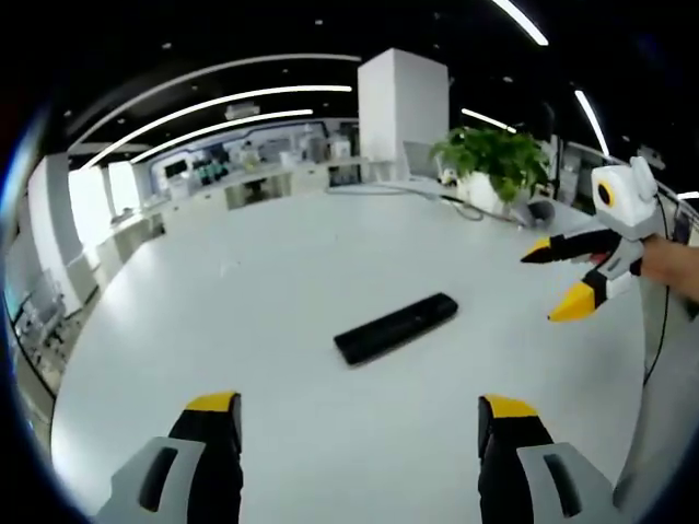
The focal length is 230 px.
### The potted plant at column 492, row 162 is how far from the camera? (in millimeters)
517

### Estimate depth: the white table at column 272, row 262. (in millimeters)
413

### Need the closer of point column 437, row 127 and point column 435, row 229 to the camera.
point column 435, row 229

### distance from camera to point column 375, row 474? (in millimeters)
113

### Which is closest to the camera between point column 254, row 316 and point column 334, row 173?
point column 254, row 316

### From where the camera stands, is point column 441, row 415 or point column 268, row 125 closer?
point column 441, row 415

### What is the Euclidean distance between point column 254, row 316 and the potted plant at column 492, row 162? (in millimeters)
671

